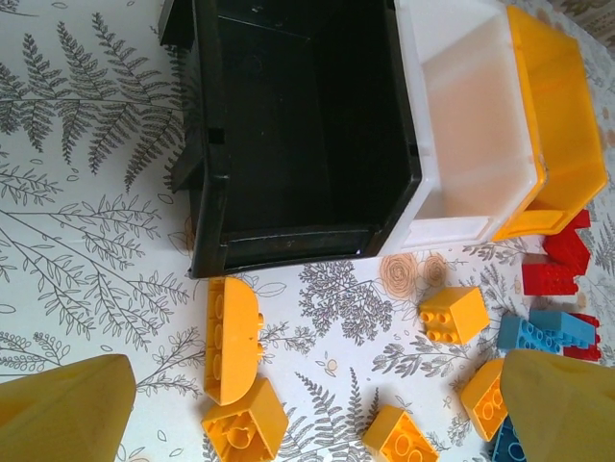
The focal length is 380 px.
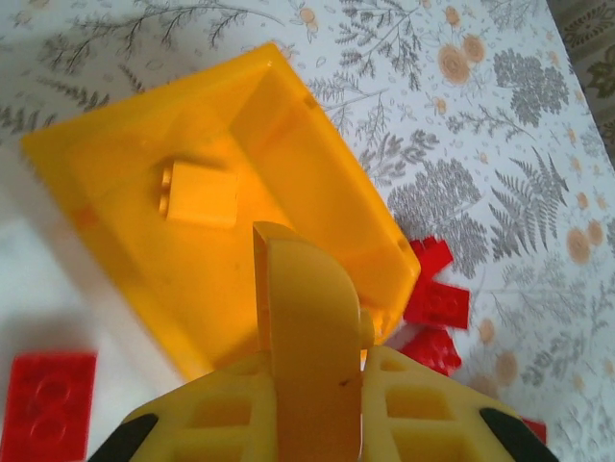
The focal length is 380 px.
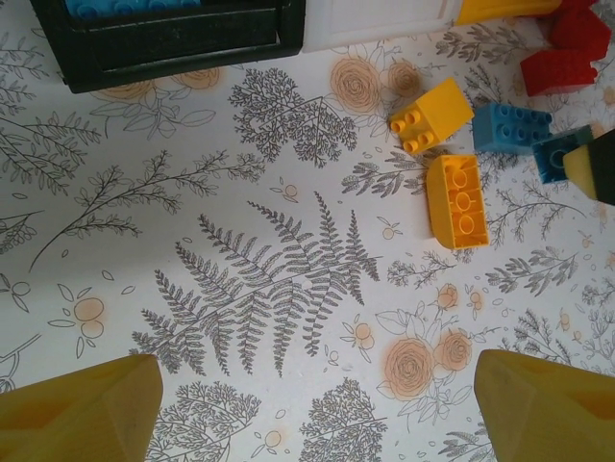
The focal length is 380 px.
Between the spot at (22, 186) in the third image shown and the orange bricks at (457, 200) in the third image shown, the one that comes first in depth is the spot at (22, 186) in the third image shown.
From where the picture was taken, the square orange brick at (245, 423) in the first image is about 197 millimeters away.
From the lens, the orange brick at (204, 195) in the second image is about 214 millimeters away.
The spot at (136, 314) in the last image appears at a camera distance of 192 millimeters.
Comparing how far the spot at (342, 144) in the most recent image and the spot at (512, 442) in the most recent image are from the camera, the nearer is the spot at (512, 442) in the most recent image.
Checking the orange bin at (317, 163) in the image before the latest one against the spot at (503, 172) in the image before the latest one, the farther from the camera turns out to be the spot at (503, 172) in the image before the latest one.
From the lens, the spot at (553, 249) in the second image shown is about 384 millimeters away.
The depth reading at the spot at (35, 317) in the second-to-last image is 184 millimeters.
